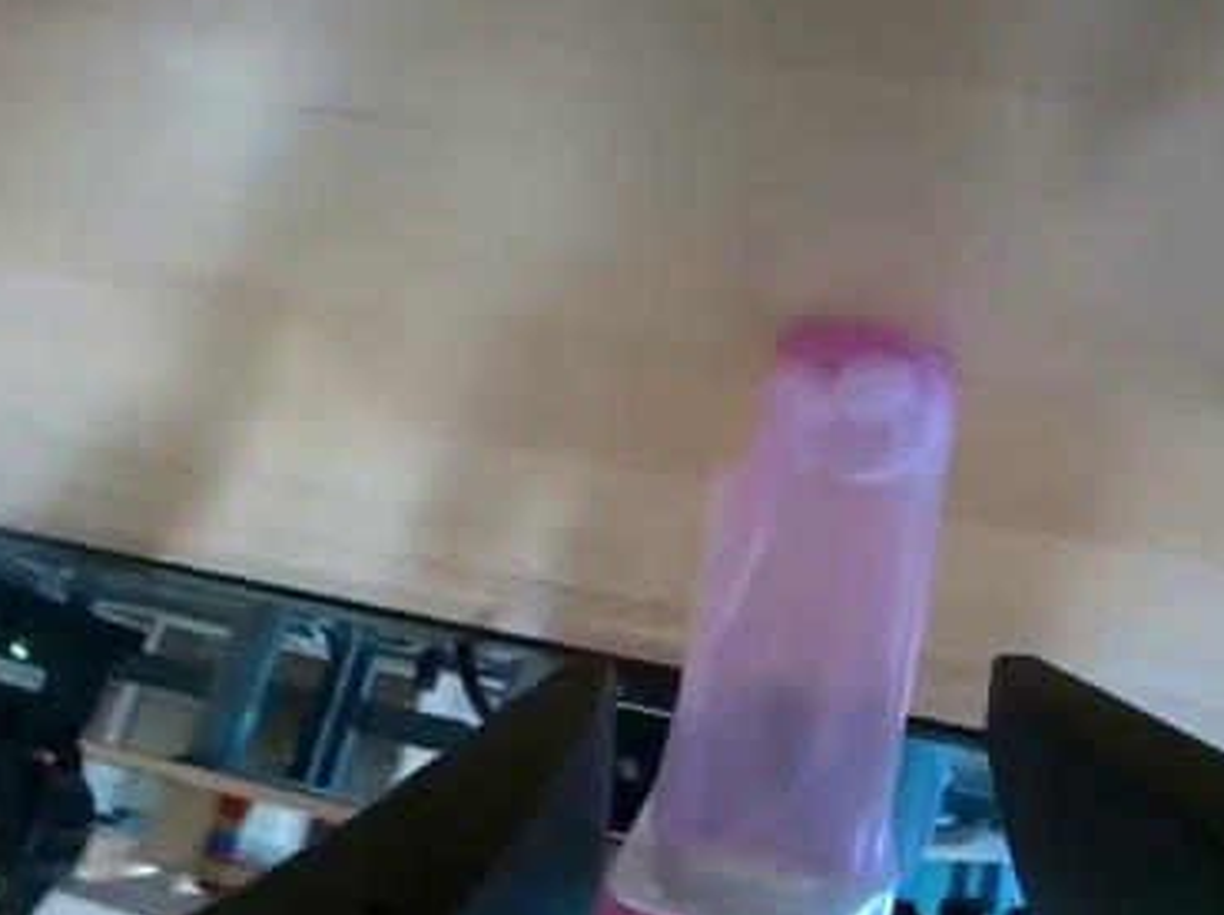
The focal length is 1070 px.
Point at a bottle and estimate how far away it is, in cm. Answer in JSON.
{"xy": [807, 628], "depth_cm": 11.4}
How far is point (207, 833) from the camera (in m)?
2.27
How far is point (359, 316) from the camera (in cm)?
15.2
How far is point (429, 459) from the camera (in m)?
0.22
